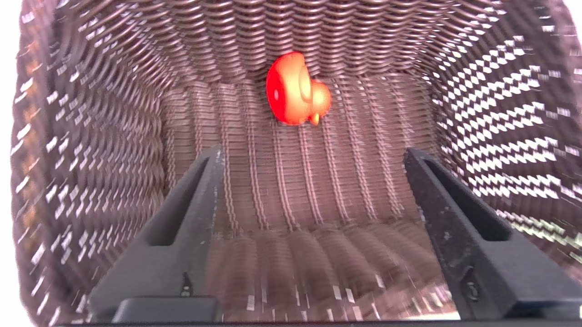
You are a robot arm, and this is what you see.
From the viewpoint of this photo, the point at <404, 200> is 24 centimeters away.
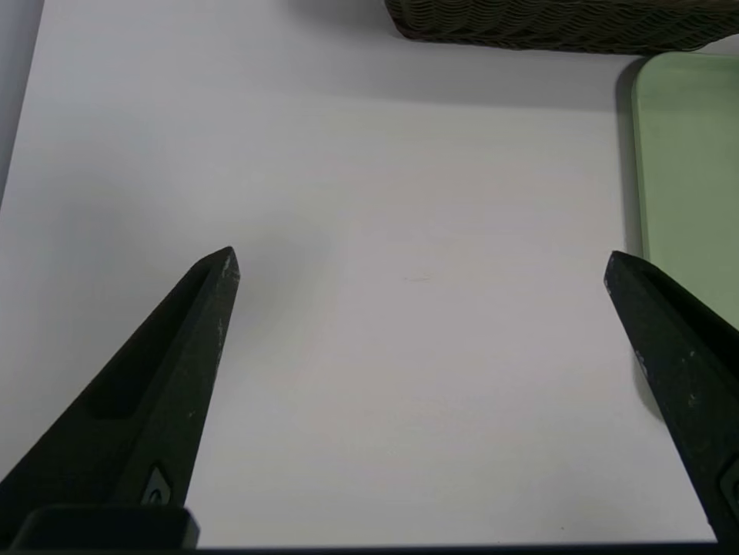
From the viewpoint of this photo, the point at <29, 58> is 37 centimeters away.
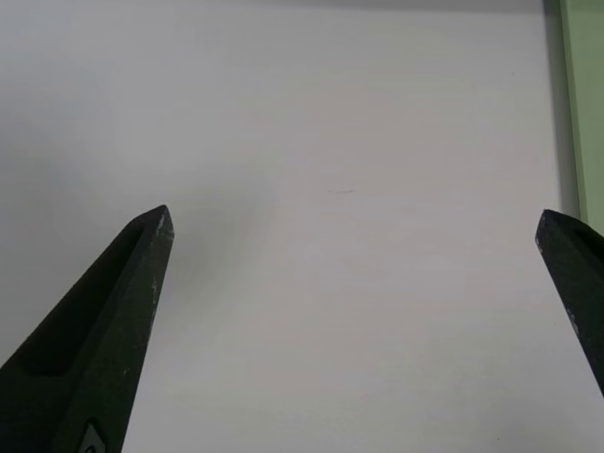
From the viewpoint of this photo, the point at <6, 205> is 30 centimeters away.
